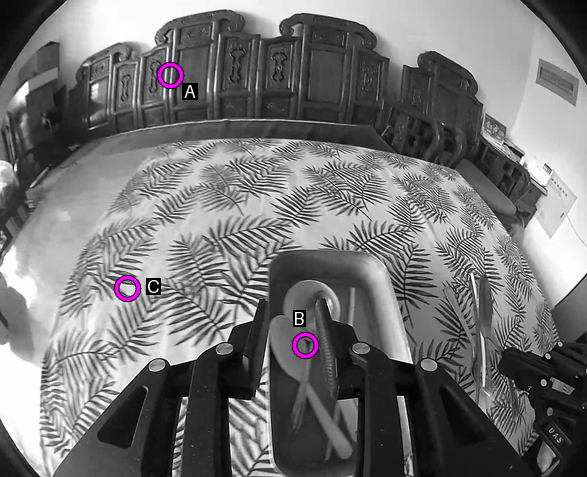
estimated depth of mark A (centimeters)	80
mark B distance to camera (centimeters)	20
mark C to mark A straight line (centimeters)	123
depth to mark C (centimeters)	23
